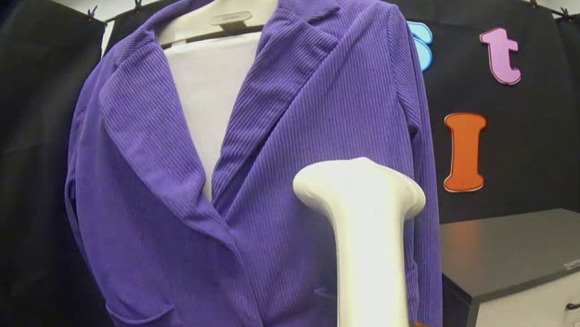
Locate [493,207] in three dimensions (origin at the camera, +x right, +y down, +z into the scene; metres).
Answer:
(0.725, 0.165, 0.907)

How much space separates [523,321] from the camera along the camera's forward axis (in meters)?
0.283

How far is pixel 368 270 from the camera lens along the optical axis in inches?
4.57

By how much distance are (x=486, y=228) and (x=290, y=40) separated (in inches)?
21.47

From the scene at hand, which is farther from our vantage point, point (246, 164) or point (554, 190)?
point (554, 190)

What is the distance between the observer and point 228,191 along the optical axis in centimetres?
29.3

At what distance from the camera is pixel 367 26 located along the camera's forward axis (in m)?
0.320

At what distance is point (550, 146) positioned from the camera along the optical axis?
892mm

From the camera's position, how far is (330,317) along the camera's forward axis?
270 millimetres

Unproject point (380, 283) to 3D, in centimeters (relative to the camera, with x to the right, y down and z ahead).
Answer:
(3.5, 5.6, 11.1)

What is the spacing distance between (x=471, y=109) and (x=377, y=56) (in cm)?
82.0

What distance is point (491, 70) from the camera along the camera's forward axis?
927 millimetres

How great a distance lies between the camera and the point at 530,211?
893 millimetres

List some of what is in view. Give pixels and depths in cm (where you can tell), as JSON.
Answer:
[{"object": "garment steamer", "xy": [369, 302], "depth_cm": 10.5}, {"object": "hanger", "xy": [229, 9]}, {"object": "purple jacket", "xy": [221, 219], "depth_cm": 28.1}, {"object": "grey-topped cabinet", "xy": [546, 273], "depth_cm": 27.8}]

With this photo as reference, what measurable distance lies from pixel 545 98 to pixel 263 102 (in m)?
1.223

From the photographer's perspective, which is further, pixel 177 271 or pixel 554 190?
pixel 554 190

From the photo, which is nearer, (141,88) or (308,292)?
(308,292)

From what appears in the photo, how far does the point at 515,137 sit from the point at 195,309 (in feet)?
3.835
